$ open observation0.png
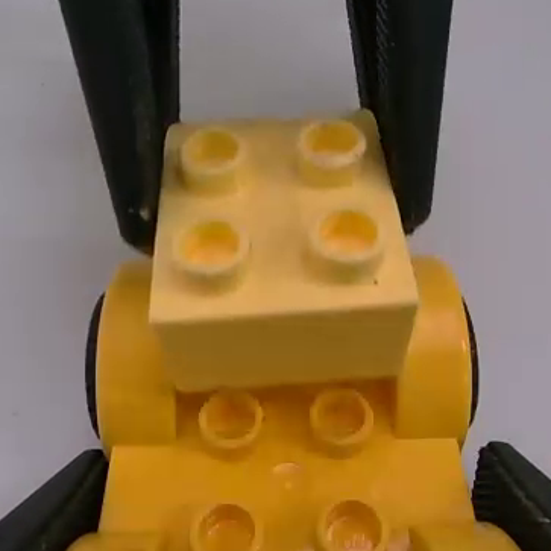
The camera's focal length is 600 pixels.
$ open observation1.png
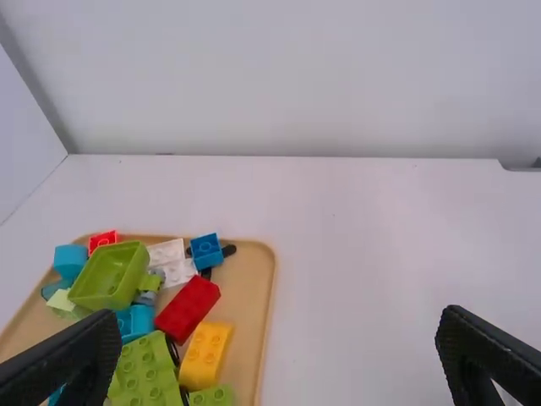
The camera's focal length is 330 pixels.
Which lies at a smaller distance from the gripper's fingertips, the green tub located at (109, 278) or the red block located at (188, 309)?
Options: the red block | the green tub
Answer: the red block
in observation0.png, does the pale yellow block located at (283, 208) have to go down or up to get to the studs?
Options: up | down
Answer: down
